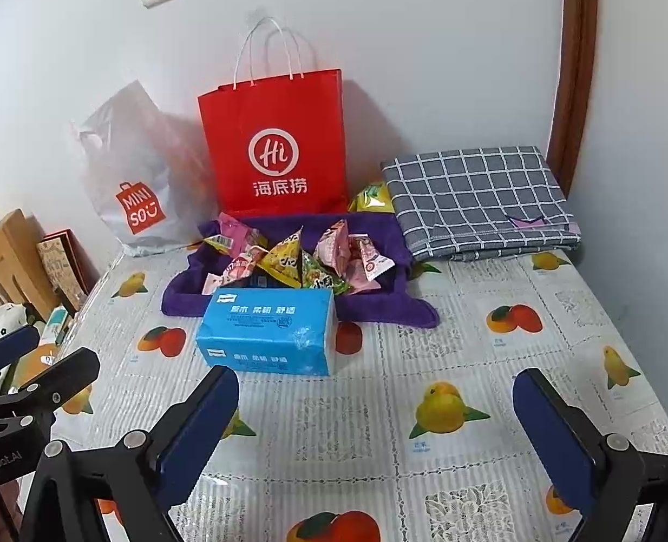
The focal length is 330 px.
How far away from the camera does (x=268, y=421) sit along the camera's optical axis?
33.1cm

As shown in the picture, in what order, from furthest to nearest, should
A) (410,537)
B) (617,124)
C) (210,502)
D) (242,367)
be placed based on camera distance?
(617,124) → (242,367) → (210,502) → (410,537)

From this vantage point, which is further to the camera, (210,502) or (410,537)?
(210,502)

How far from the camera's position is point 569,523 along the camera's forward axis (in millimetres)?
186

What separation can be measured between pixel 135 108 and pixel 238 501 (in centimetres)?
56.0

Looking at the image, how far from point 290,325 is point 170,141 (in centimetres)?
40.5

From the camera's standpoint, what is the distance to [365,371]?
1.211 feet

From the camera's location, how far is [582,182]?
0.552 meters

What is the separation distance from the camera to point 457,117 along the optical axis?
0.578 metres

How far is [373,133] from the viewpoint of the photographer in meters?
0.608

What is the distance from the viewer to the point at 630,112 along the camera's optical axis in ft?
1.184

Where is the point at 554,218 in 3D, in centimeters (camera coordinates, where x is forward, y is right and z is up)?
(51.2, 40.1, 9.9)

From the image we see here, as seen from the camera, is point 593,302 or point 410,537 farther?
point 593,302

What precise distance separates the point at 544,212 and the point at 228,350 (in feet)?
1.880

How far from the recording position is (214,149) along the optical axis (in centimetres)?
51.4

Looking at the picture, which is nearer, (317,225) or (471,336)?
(471,336)

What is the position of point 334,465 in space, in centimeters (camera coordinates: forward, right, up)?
(28.3, -0.4, -18.6)

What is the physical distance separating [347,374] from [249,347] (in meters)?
0.114

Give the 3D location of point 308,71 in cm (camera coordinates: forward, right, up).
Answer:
(53.3, -5.7, 36.2)

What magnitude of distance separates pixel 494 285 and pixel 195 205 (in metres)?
0.524

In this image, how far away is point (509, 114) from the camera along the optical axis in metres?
0.564

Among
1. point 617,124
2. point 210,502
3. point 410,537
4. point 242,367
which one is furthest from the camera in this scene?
point 617,124

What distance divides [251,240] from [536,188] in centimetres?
53.4
